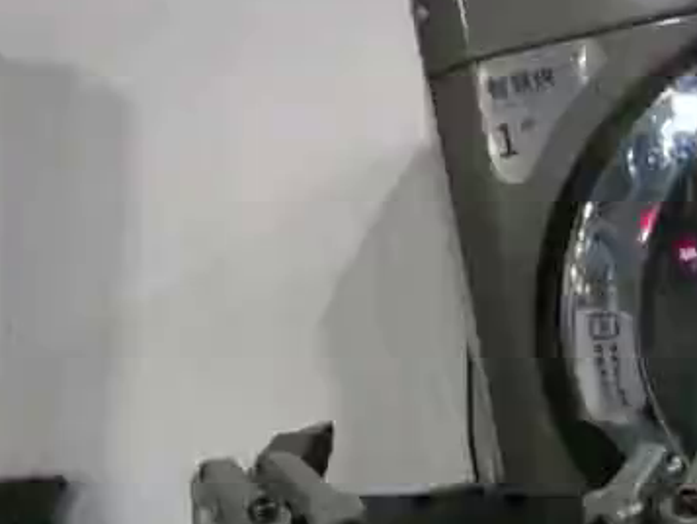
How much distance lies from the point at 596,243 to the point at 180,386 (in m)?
1.13

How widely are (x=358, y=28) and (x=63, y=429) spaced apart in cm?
113.0

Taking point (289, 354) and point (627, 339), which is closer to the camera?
point (627, 339)

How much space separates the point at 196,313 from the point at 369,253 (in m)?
0.42

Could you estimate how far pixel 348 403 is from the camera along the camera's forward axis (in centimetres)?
142.3

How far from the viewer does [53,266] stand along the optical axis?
157.5 centimetres

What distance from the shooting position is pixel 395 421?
1.40m

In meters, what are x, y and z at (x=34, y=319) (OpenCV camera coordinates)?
(-0.713, 0.135, 1.574)

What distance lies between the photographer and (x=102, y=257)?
155.5 centimetres

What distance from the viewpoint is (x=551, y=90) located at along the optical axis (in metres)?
0.61

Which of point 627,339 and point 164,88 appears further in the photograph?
point 164,88

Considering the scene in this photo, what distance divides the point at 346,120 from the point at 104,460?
0.94m

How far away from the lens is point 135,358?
152.0 centimetres

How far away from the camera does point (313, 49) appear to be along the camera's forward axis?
1.51 meters

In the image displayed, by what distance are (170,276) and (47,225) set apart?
31.8cm

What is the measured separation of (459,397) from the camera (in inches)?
54.43

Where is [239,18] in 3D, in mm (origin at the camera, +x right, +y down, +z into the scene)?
(-245, -558, 1548)

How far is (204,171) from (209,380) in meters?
0.47

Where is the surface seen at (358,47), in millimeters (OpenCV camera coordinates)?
(27, -485, 1495)

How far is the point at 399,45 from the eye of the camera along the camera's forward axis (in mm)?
1480

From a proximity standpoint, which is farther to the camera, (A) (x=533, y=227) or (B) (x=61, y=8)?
(B) (x=61, y=8)
